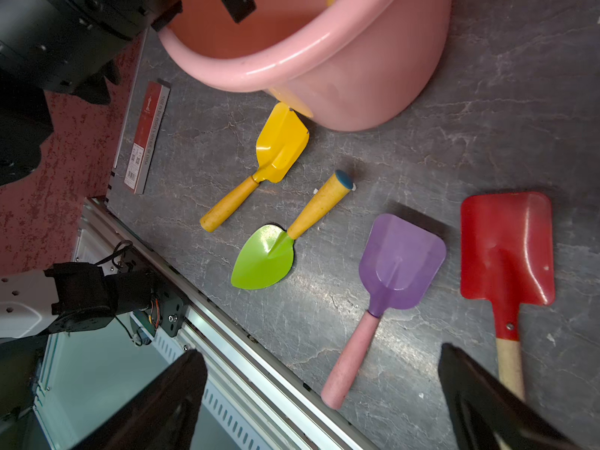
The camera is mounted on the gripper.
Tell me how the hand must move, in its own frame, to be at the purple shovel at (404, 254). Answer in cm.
Move 8.7 cm to the right, 5.7 cm down and 15.6 cm forward.
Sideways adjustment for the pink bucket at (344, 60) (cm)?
Best guess: 1.4 cm to the right.
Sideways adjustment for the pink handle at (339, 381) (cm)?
Best guess: 2.1 cm to the right.
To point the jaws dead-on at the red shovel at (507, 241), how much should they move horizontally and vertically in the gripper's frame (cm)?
To line the gripper up with the red shovel at (507, 241) in its own frame, it should move 16.6 cm to the right and 2.8 cm down.
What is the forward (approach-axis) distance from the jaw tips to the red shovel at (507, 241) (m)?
Estimated 0.131 m.
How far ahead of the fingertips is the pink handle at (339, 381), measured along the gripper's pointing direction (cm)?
It's 10.5 cm.
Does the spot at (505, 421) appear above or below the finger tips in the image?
The spot at (505, 421) appears below the finger tips in the image.
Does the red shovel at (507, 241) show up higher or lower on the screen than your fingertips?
The red shovel at (507, 241) is higher in the image.
